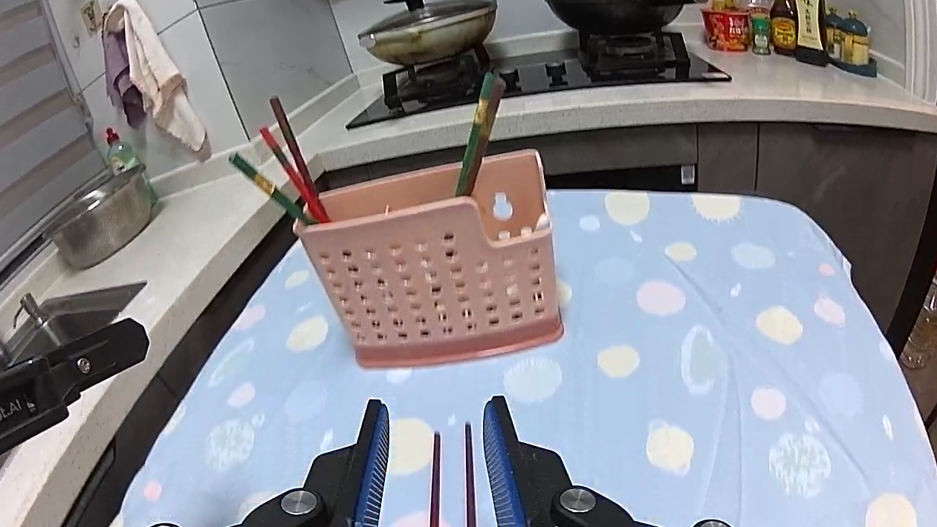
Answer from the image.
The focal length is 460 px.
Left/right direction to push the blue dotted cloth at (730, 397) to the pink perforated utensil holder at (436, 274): left.
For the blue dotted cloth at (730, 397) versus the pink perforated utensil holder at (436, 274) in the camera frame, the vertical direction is down.
